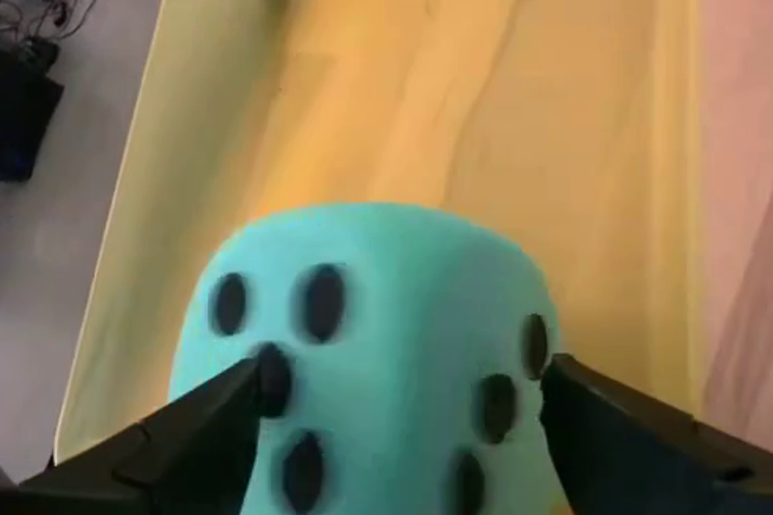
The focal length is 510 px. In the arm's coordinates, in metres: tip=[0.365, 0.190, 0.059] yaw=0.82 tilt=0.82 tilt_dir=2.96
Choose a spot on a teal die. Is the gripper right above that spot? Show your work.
Teal die: pixel (378, 370)
Where the gripper would land: (397, 376)
Offset right in the image: about 0.004 m
Offset up in the image: about -0.002 m
Image right, in the arm's axes = (cos(yaw), sin(yaw)) = (cos(0.82), sin(0.82)) = (0.682, 0.731)
Image up, in the arm's axes = (-sin(yaw), cos(yaw)) = (-0.731, 0.682)
Move = offset right * image right + offset up * image up = 0.004 * (0.682, 0.731) + (-0.002) * (-0.731, 0.682) = (0.004, 0.002) m
Goal = tip + move = (0.365, 0.190) + (0.004, 0.002) = (0.369, 0.192) m
Distance to move = sqrt(0.004^2 + 0.002^2) = 0.004 m
Lined up (within 0.02 m)? 0.004 < 0.02, so yes
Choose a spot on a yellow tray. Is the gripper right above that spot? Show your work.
Yellow tray: pixel (474, 109)
Where the gripper would land: (397, 376)
Offset right in the image: about 0.003 m
Offset up in the image: about 0.114 m
Image right, in the arm's axes = (cos(yaw), sin(yaw)) = (cos(0.82), sin(0.82)) = (0.682, 0.731)
Image up, in the arm's axes = (-sin(yaw), cos(yaw)) = (-0.731, 0.682)
Move = offset right * image right + offset up * image up = 0.003 * (0.682, 0.731) + 0.114 * (-0.731, 0.682) = (-0.081, 0.080) m
Goal = tip + move = (0.365, 0.190) + (-0.081, 0.080) = (0.284, 0.270) m
Distance to move = sqrt((-0.081)^2 + 0.080^2) = 0.114 m
Lined up (within 0.02 m)? 0.114 >= 0.02, so no
